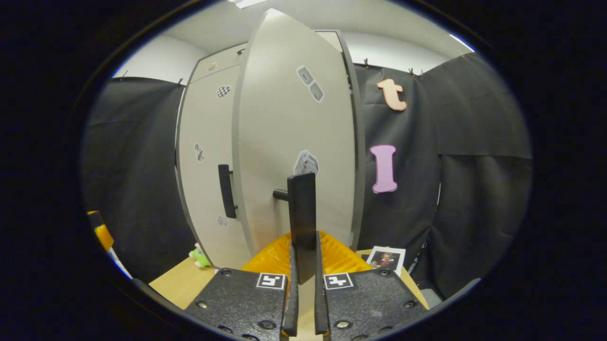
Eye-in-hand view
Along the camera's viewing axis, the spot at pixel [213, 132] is 33 centimetres out.
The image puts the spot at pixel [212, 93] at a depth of 32 centimetres.
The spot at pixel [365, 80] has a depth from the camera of 78 centimetres.
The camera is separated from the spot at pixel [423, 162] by 77 centimetres.
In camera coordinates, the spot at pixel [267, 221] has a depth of 14 centimetres.
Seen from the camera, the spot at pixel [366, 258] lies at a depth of 59 centimetres.
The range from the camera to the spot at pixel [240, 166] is 13 centimetres.
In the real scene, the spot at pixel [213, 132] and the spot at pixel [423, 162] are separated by 109 centimetres, point to point.
